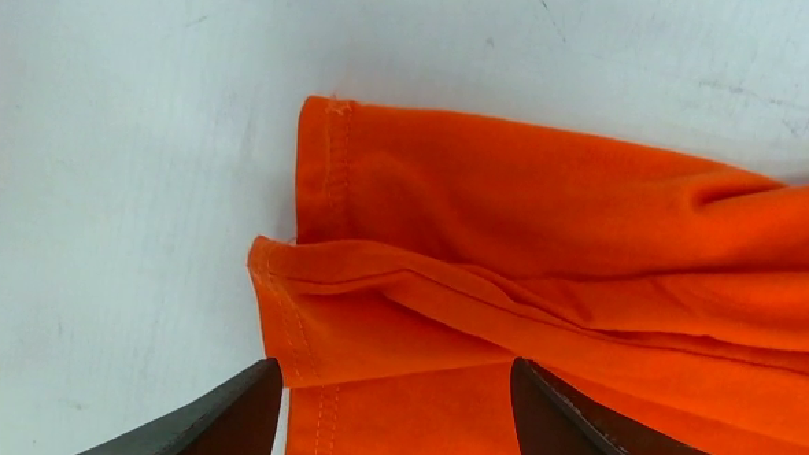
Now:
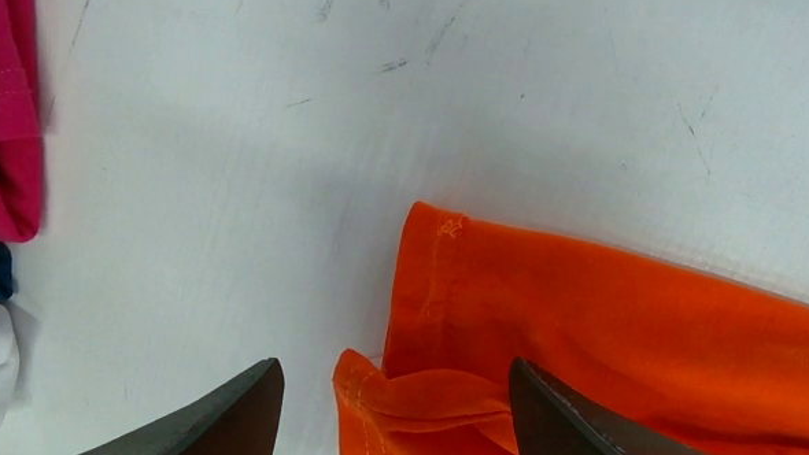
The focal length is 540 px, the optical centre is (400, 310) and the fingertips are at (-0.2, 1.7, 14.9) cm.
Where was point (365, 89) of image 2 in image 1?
[255, 1]
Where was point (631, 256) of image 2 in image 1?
[505, 122]
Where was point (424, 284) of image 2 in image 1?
[323, 167]
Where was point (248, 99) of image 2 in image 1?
[150, 22]
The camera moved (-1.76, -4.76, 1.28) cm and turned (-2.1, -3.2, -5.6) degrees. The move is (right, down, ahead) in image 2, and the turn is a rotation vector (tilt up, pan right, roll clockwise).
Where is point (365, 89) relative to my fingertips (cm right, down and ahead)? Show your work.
Match in image 1: (255, 1)
Lens distortion: small
Corrected for the turn = (255, 1) rotated by (2.1, 3.2, 5.6) degrees = (316, -33)
Parallax in y = -33 - 89 = -122 px
Pixels from centre = -33 - 310 = -343 px
Depth = (focal length · move down - pixels from centre · move ahead) / parallax = (540 · (-4.76) - (-343) · 1.28) / (-122) = (-2570.4 - (-439.04)) / (-122) = -2131.36 / (-122) = 17.5 cm
Right of the camera = (x - centre x) · depth / focal length = (365 - 400) · 17.5 / 540 = -1.1 cm
Down from the camera = (y - centre y) · depth / focal length = (89 - 310) · 17.5 / 540 = -7.2 cm
Offset = (right, down, depth) - fingertips = (-1.1, -7.2, 17.5) - (-0.2, 1.7, 14.9) = (-0.9, -8.9, 2.6) cm
Between the fingers? no
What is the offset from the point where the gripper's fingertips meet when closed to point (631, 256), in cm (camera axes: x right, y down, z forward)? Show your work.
Match in image 1: (505, 122)
Lens distortion: small
Corrected for the turn = (505, 122) rotated by (2.1, 3.2, 5.6) degrees = (558, 110)
Parallax in y = 110 - 256 = -146 px
Pixels from centre = 110 - 310 = -200 px
Depth = (focal length · move down - pixels from centre · move ahead) / parallax = (540 · (-4.76) - (-200) · 1.28) / (-146) = (-2570.4 - (-256)) / (-146) = -2314.4 / (-146) = 15.9 cm
Right of the camera = (x - centre x) · depth / focal length = (631 - 400) · 15.9 / 540 = 6.8 cm
Down from the camera = (y - centre y) · depth / focal length = (256 - 310) · 15.9 / 540 = -1.6 cm
Offset = (right, down, depth) - fingertips = (6.8, -1.6, 15.9) - (-0.2, 1.7, 14.9) = (7.0, -3.3, 1.0) cm
Between the fingers? no
